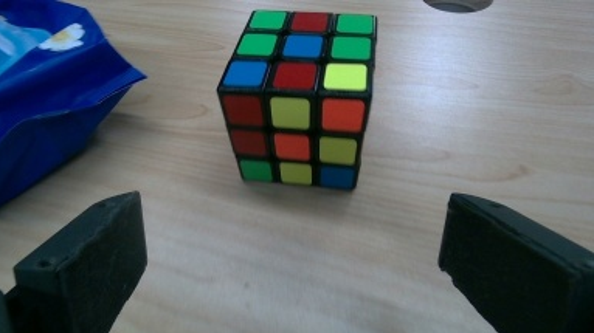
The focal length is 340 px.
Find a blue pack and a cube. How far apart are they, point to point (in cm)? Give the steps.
Blue pack: at (22, 116), depth ≈ 15.9 cm
Cube: at (297, 96), depth ≈ 12.1 cm
Offset across the image ≈ 12.6 cm
Depth offset = 15.9 − 12.1 = 3.8 cm
Total distance = √(offset across the image² + depth offset²) = √(12.6² + 3.8²) = 13.2 cm
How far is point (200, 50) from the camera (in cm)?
24.3
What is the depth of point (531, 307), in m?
0.066
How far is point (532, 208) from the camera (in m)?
0.147
